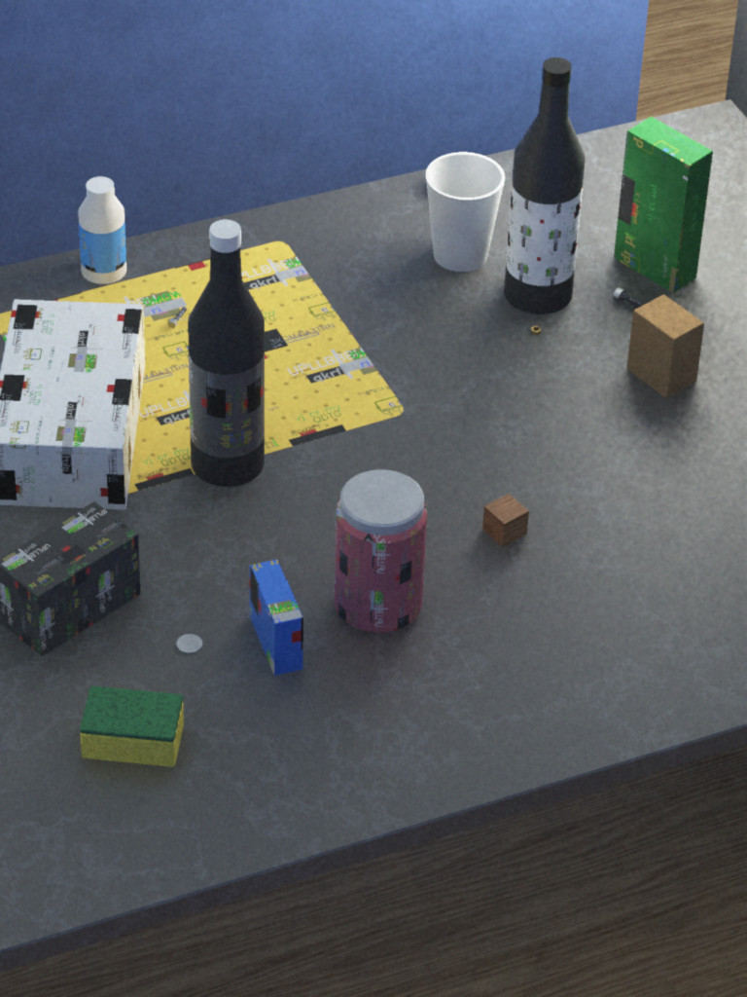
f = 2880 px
Query: Is the gap between the camera and the jar located at [379, 551] smaller than 3.6 ft?
Result: No
Query: the camera and the coin located at [189, 644] more than 20 ft apart?
Result: No
Query: Relative to point [14, 842], how far back does point [126, 960] sit? (Unit: feet)
Result: About 2.2 ft.
Query: Distance, point [442, 230] to the box located at [70, 403]? (Unit: feet)
Result: approx 1.7 ft
Query: Next, the distance between the coin located at [189, 644] and the jar located at [379, 551]. (Unit: feet)
Result: I get 0.7 ft.
Query: Can you tell how far the box located at [70, 403] is from the camera? (Unit: feet)
Result: That's 9.5 ft.
Query: How far is point [496, 602] from me, looking through this camera? (Unit: feet)
Result: It's 9.3 ft away.
Query: Please compute the straight-line distance between point [269, 655] and point [10, 461]. (Unit: feet)
Result: Close to 1.1 ft.
